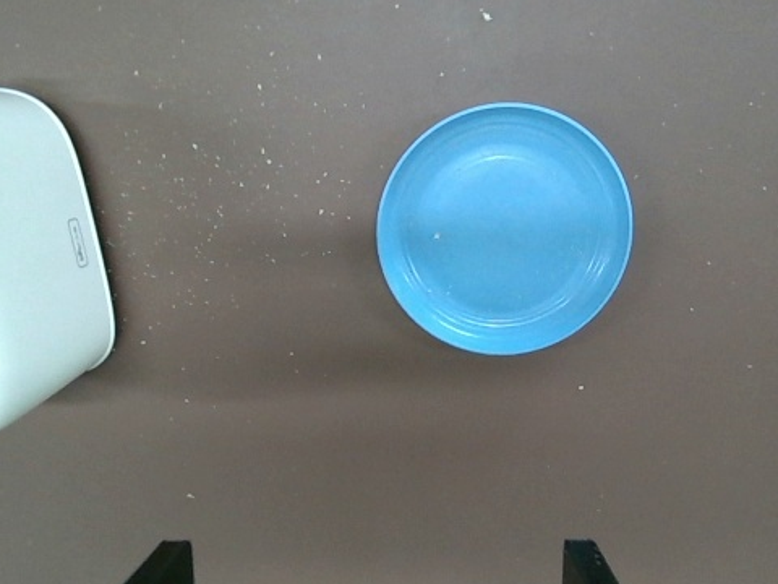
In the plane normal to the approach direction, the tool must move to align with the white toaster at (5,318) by ten inches left and two inches up.
